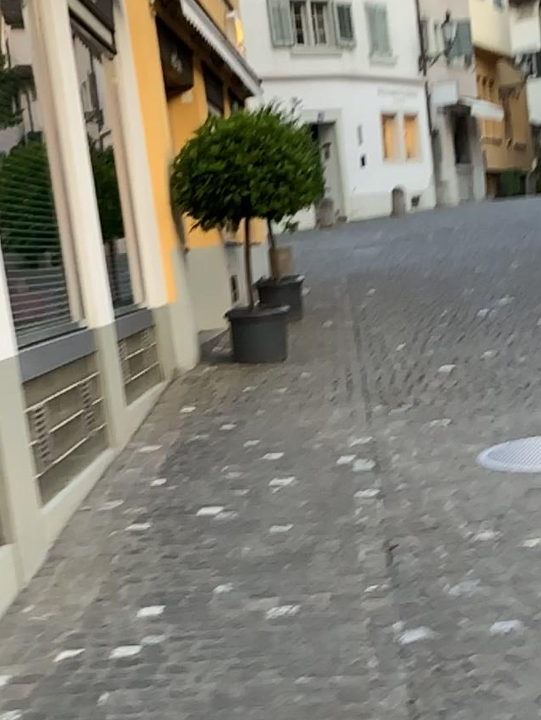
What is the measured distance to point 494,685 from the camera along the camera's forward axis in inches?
152

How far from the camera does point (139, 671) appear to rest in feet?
13.8

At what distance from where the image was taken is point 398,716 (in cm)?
371

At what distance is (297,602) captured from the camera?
4.78 m
